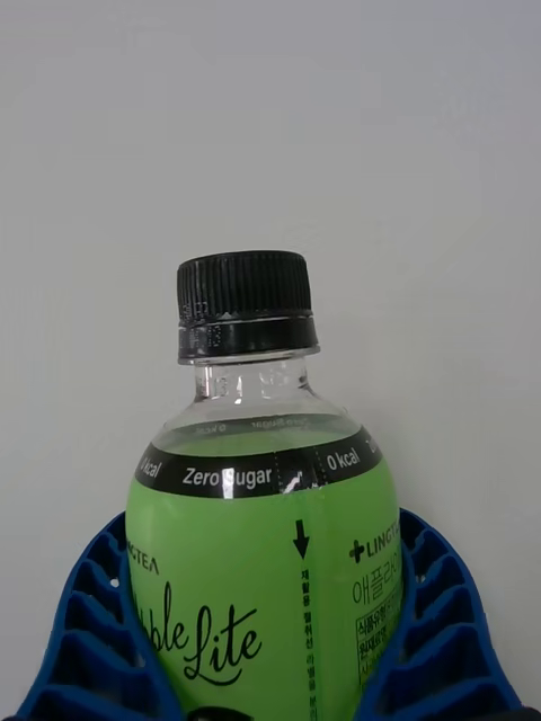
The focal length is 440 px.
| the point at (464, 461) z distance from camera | 6.7 inches |
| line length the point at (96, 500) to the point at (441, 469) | 6.1 inches |
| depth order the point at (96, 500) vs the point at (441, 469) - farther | The point at (96, 500) |
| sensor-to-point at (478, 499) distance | 6.7 inches |
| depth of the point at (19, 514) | 8.7 inches |
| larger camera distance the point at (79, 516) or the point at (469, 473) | The point at (79, 516) |
